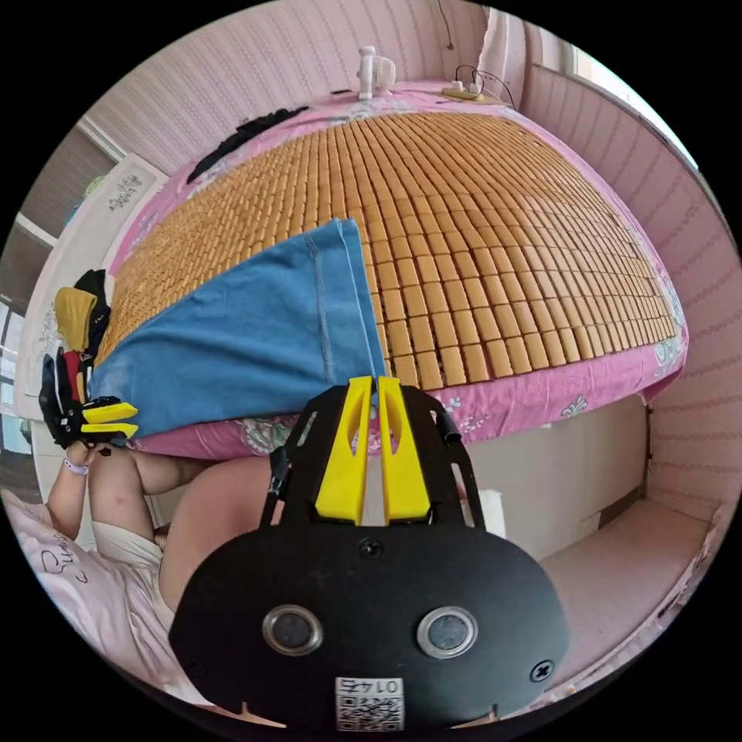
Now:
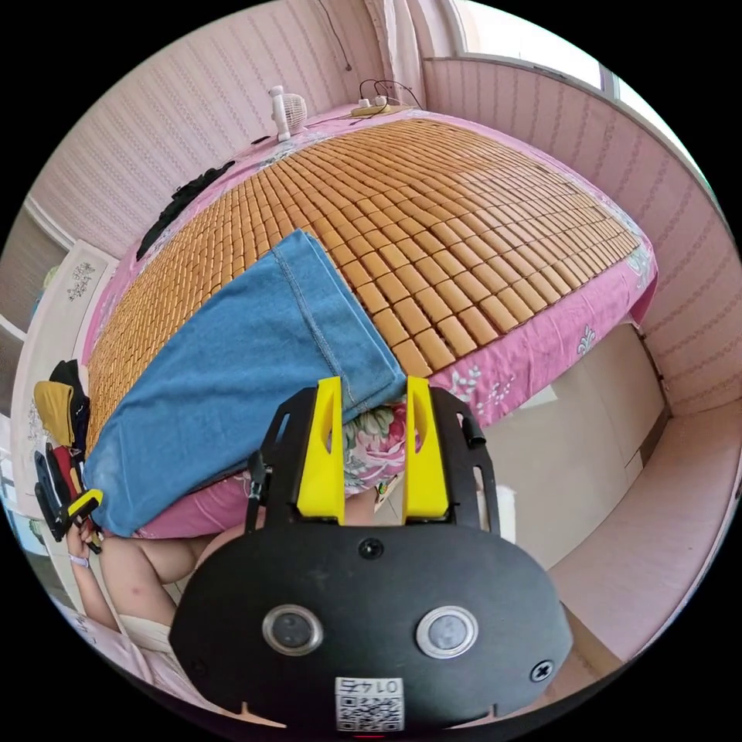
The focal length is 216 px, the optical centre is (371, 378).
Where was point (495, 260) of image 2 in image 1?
[520, 305]
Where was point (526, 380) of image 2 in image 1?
[500, 422]
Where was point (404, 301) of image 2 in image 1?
[420, 318]
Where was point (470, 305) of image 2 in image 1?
[476, 342]
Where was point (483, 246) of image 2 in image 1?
[515, 286]
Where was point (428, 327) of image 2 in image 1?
[431, 349]
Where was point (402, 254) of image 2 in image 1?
[435, 270]
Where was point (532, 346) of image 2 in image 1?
[517, 397]
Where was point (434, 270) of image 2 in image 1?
[459, 295]
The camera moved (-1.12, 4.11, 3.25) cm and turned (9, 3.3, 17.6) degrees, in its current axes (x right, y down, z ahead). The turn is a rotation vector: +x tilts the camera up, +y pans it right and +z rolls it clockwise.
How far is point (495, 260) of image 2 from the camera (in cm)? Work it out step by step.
In image 1: (520, 305)
Lens distortion: too large to triangulate
Estimated depth: about 22.2 cm
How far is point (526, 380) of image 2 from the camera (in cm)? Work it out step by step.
In image 1: (500, 422)
Lens distortion: too large to triangulate
Estimated depth: about 20.8 cm
